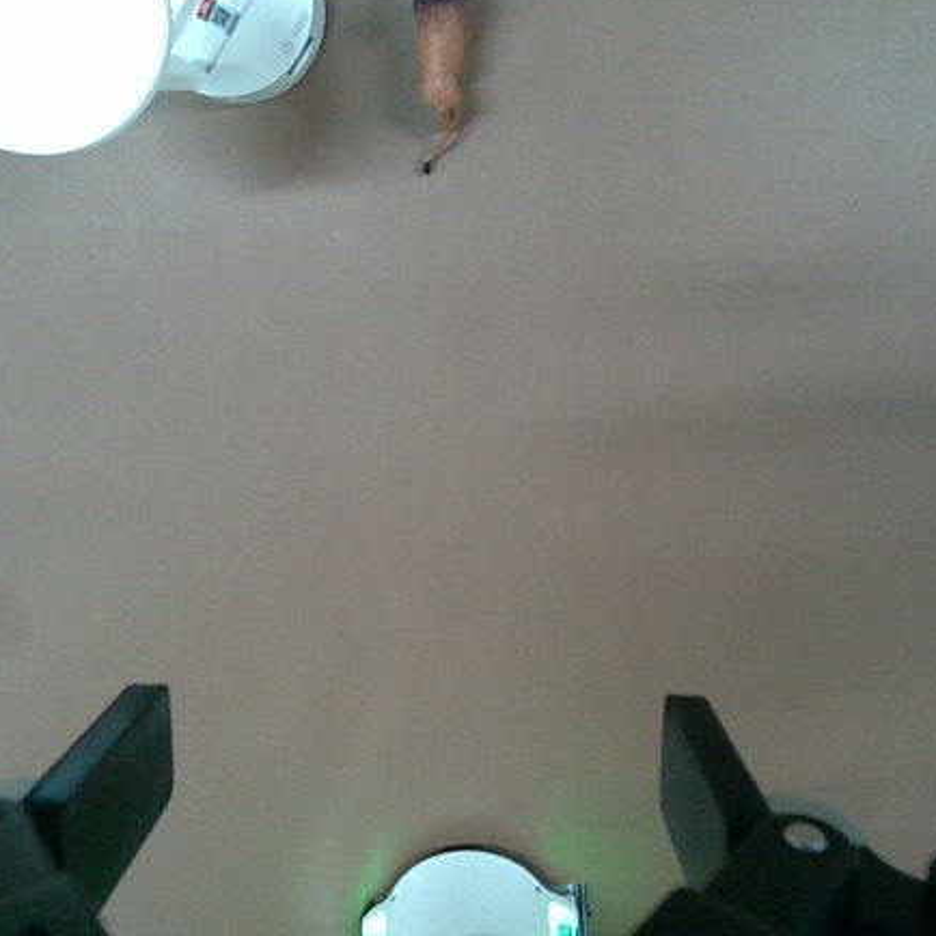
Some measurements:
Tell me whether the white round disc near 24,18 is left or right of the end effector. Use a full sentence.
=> With the gripper as reference, the white round disc near 24,18 sits to the left.
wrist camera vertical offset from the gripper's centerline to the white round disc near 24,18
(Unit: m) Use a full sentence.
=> Viewed through the wrist-mounted camera, the white round disc near 24,18 is displaced vertically from the gripper's boresight by 0.214 meters up.
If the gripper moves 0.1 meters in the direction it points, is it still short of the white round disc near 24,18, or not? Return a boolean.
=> true
